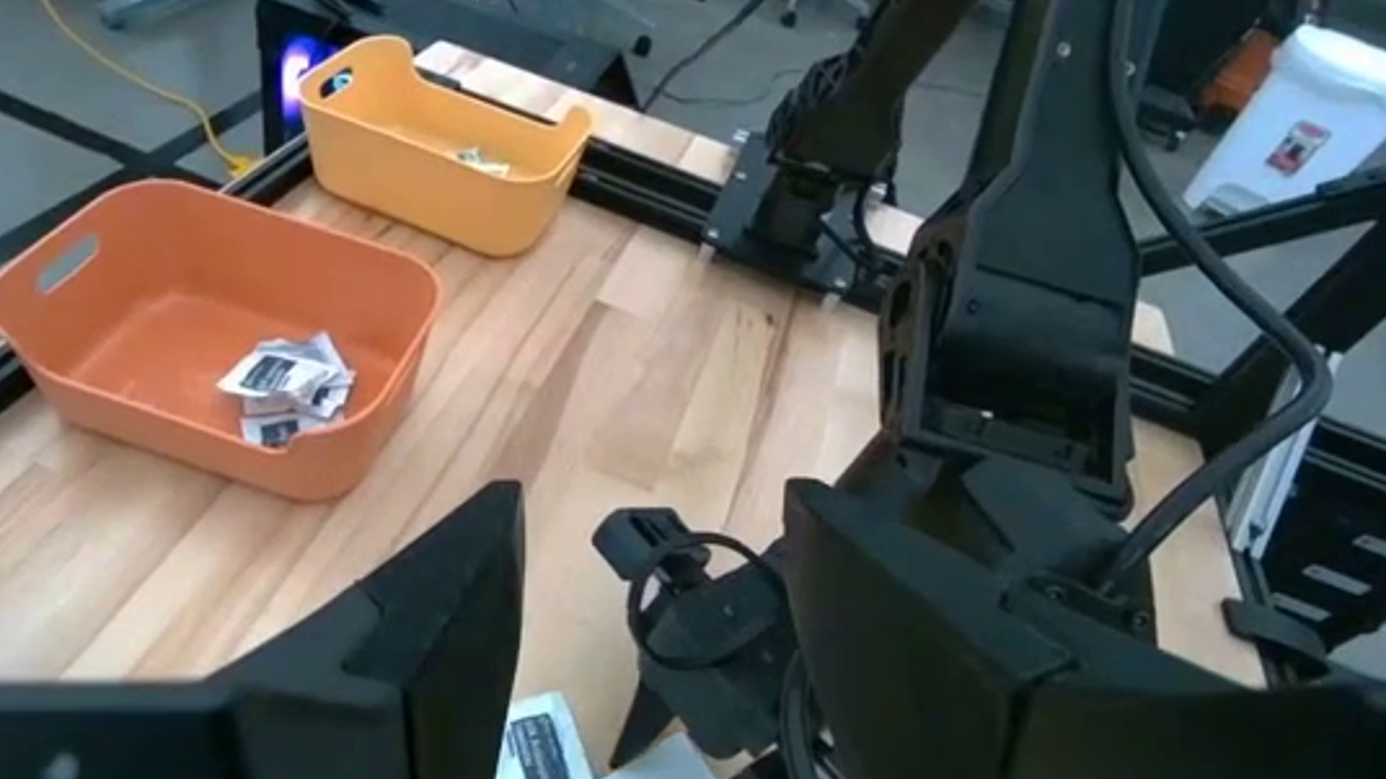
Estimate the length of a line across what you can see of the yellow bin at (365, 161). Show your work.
Physical size ≈ 20.8 cm
Edges: (303, 93), (564, 193)
Size in the image = sqrt((564 - 303)^2 + (193 - 93)^2) = 280 px
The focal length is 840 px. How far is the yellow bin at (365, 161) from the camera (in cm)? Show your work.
Distance from the camera = focal length * physical size / size in the image = 840 * 20.8 / 280 = 62.4 cm
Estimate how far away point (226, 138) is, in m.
2.11
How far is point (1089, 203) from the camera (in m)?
0.28
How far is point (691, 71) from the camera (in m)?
2.99
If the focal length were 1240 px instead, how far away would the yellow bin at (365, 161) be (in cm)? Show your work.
Distance from the camera = focal length * physical size / size in the image = 1240 * 20.8 / 280 = 92.1 cm
